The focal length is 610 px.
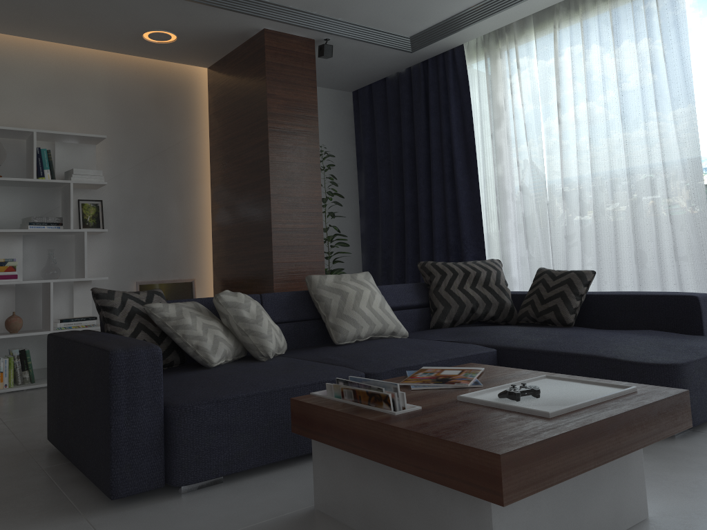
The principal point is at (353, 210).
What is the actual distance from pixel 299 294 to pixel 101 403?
4.98 ft

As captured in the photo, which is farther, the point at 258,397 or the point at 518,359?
the point at 518,359

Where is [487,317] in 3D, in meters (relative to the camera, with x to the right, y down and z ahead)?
(0.84, 0.67, 3.84)

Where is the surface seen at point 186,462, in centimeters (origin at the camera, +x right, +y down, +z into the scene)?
(-55, 83, 201)

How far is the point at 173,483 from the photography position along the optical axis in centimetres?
200

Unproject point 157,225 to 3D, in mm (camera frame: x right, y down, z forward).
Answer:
(-1650, 124, 5122)

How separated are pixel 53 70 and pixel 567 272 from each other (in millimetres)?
4059

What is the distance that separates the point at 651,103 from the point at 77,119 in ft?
13.8

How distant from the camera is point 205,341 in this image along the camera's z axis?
2.63m

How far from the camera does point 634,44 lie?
4.09 m

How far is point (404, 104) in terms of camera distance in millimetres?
5714

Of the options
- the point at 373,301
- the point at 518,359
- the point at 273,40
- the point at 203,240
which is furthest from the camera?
the point at 203,240

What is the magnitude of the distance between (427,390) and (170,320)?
129 centimetres

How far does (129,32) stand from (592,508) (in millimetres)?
4316

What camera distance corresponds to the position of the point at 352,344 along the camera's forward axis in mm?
3194

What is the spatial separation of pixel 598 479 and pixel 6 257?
4.25 metres

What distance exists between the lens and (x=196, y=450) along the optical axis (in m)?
2.03

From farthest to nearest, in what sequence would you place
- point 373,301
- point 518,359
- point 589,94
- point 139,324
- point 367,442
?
point 589,94
point 373,301
point 518,359
point 139,324
point 367,442

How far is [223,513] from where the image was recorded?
6.07 ft

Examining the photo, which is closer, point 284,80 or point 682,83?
point 682,83

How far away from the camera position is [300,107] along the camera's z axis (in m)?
4.72

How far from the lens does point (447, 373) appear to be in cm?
205

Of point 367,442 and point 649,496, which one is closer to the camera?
point 367,442
